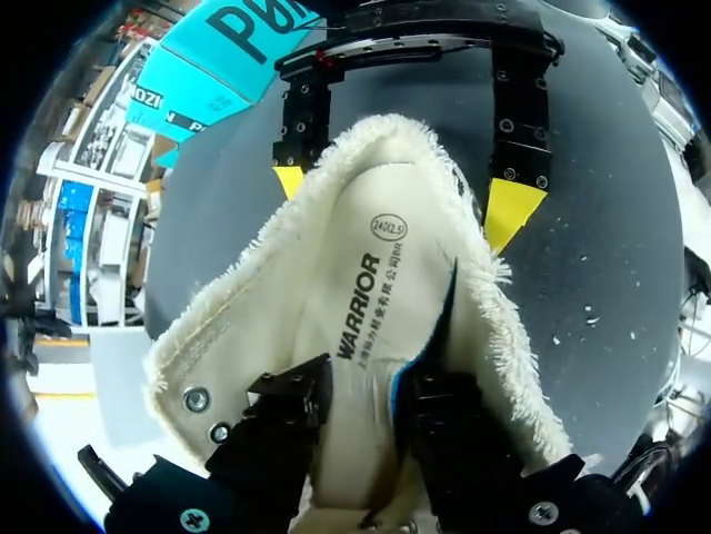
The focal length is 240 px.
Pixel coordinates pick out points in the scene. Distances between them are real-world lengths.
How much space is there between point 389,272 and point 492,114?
0.117 metres

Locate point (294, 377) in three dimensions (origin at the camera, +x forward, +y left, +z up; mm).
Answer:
(79, 25, -39)

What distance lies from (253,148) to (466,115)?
18.4cm

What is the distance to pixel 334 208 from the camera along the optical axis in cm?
10.4

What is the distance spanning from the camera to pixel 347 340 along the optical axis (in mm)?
100

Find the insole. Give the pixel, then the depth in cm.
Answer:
[358, 279], 10.2 cm

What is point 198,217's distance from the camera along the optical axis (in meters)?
0.219

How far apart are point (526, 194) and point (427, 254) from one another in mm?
47

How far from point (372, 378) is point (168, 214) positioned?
0.393 metres

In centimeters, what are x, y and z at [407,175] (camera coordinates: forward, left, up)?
(9.7, -2.0, 4.4)

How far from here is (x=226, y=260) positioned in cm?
18.4

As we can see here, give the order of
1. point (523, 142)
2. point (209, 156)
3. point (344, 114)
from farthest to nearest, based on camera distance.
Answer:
point (209, 156) → point (344, 114) → point (523, 142)

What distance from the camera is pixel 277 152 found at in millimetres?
99

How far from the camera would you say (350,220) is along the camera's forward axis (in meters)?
0.104

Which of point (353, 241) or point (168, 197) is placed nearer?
point (353, 241)

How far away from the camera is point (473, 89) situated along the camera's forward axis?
0.346 feet

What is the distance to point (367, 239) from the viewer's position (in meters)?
0.102

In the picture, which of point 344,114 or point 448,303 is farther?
point 344,114
